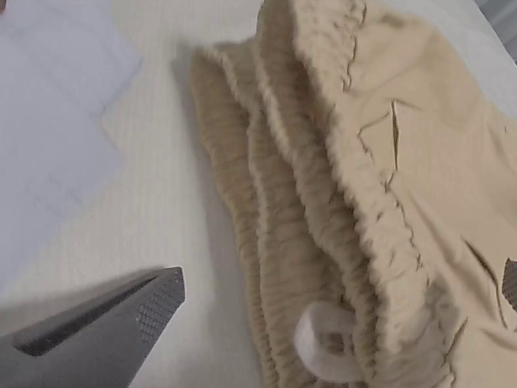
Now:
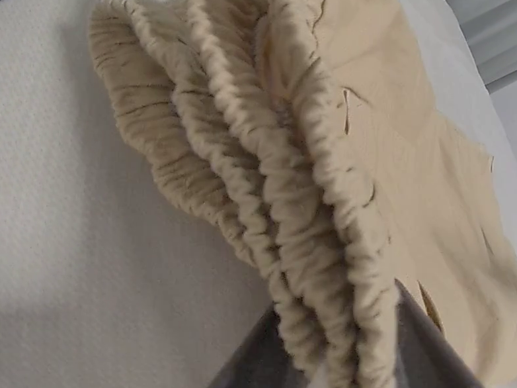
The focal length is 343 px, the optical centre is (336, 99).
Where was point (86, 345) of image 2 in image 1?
[253, 324]
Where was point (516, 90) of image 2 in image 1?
out of view
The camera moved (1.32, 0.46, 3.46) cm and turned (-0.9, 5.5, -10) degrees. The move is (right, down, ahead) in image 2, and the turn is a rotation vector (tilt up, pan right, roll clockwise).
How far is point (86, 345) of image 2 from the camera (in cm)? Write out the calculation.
Same point in image 1: (253, 324)
Lens distortion: too large to triangulate
Estimated depth ≈ 6.1 cm
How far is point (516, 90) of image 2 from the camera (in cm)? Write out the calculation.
Same point in image 1: out of view, so can't triangulate
Estimated depth ≈ 201.4 cm
